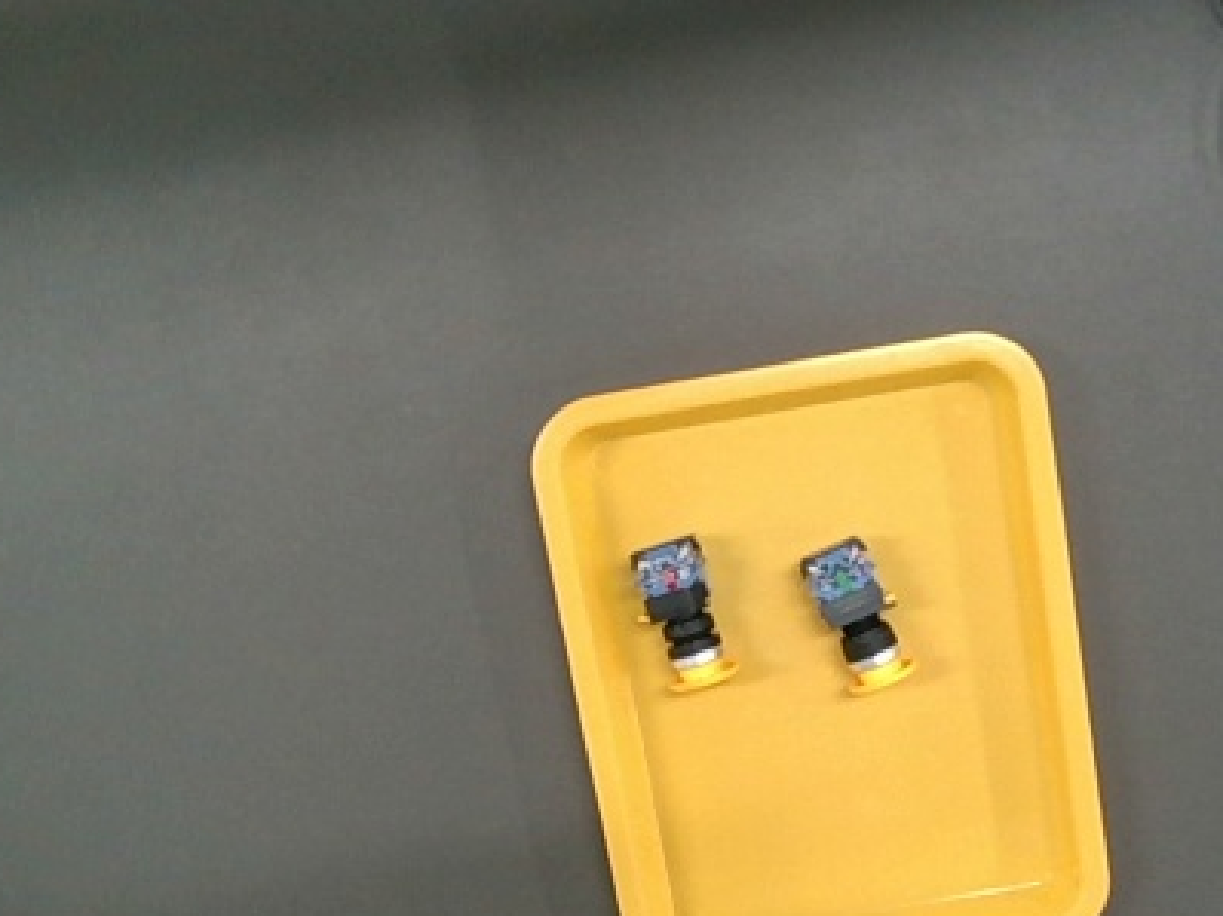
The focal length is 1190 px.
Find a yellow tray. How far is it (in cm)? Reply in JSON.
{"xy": [804, 831], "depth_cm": 67.0}
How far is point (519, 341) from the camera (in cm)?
63.2
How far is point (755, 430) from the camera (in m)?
0.634
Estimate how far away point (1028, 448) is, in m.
0.607
